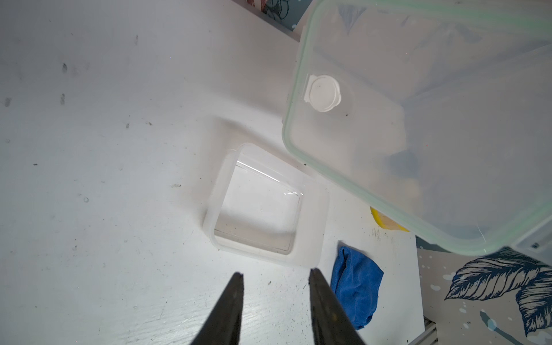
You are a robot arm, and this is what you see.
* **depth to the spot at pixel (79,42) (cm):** 24.0
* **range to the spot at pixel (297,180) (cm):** 40.1
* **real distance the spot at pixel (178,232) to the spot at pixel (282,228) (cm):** 17.8
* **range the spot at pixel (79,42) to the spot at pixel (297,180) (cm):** 37.3
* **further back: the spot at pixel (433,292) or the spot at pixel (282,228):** spot at pixel (433,292)
